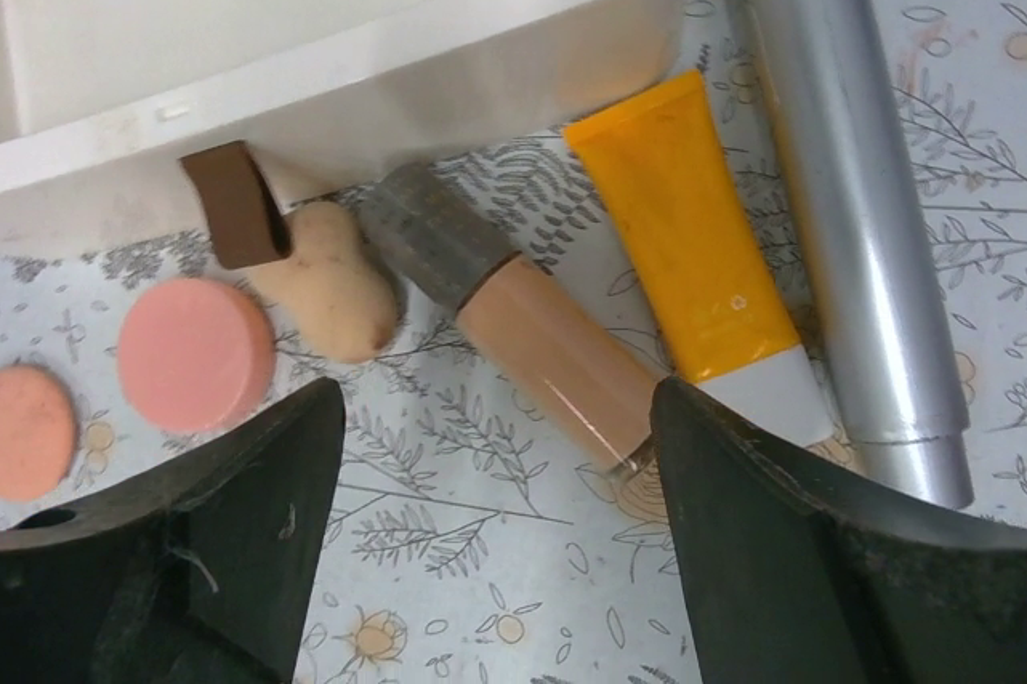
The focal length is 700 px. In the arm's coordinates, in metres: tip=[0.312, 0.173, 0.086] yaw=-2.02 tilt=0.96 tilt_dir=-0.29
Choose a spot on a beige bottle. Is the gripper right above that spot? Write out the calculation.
Beige bottle: pixel (524, 322)
Going straight down, the gripper lands at: (541, 381)
Offset right in the picture: about -0.005 m
Offset up in the picture: about 0.017 m
Picture right, in the arm's axes = (cos(yaw), sin(yaw)) = (cos(-2.02), sin(-2.02)) = (-0.434, -0.901)
Picture up, in the arm's axes = (-sin(yaw), cos(yaw)) = (0.901, -0.434)
Move = offset right * picture right + offset up * picture up = -0.005 * (-0.434, -0.901) + 0.017 * (0.901, -0.434) = (0.017, -0.003) m
Target = tip + move = (0.312, 0.173) + (0.017, -0.003) = (0.329, 0.170) m
Distance to move = sqrt(0.017^2 + (-0.003)^2) = 0.017 m
Lined up (within 0.02 m)? 0.017 < 0.02, so yes
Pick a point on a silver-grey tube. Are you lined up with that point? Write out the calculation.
Silver-grey tube: pixel (811, 18)
Going straight down, the gripper lands at: (541, 381)
Offset right in the picture: about 0.077 m
Offset up in the picture: about 0.097 m
Picture right, in the arm's axes = (cos(yaw), sin(yaw)) = (cos(-2.02), sin(-2.02)) = (-0.434, -0.901)
Picture up, in the arm's axes = (-sin(yaw), cos(yaw)) = (0.901, -0.434)
Move = offset right * picture right + offset up * picture up = 0.077 * (-0.434, -0.901) + 0.097 * (0.901, -0.434) = (0.054, -0.111) m
Target = tip + move = (0.312, 0.173) + (0.054, -0.111) = (0.366, 0.062) m
Distance to move = sqrt(0.054^2 + (-0.111)^2) = 0.123 m
Lined up (within 0.02 m)? 0.123 >= 0.02, so no
